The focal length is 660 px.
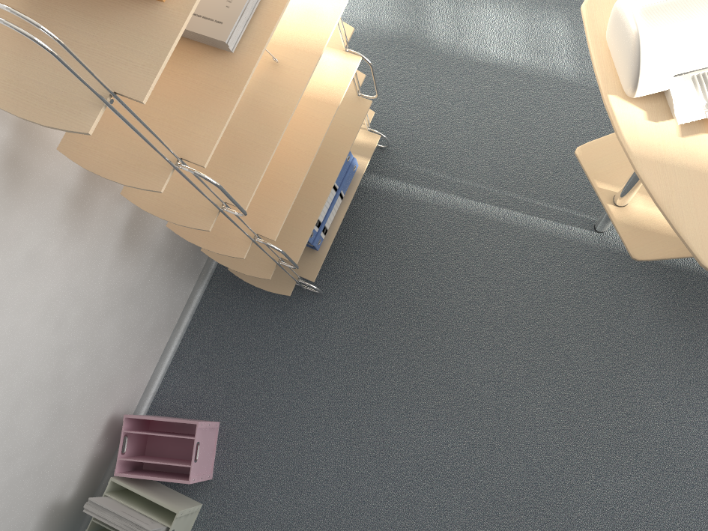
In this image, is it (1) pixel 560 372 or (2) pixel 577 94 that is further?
(2) pixel 577 94

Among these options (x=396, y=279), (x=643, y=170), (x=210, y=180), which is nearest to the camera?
(x=210, y=180)

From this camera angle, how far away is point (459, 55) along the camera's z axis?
2424mm

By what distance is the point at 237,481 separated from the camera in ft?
7.15

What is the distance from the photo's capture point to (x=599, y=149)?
1982 mm

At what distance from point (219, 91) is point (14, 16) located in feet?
1.14

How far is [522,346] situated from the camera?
215 centimetres

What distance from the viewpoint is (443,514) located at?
2068 millimetres

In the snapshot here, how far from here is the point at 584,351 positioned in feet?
6.96

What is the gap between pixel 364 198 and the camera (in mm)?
2347

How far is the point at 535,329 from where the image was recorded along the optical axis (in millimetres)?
2159

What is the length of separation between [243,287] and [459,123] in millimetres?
960

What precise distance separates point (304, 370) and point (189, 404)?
41 cm

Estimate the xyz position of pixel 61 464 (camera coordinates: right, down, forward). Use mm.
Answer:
(-850, 578, 1942)

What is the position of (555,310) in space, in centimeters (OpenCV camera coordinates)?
(66, 15, 216)

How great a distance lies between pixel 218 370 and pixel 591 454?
124 cm

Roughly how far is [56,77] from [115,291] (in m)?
0.97

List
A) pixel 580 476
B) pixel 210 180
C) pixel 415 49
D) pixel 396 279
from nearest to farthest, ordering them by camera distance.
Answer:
pixel 210 180 < pixel 580 476 < pixel 396 279 < pixel 415 49

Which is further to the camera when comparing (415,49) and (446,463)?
(415,49)

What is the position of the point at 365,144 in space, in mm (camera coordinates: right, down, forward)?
(38, -411, 2249)

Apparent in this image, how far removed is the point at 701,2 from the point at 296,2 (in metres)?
0.89

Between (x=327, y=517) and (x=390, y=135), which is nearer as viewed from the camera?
(x=327, y=517)

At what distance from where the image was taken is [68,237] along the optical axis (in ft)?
5.23
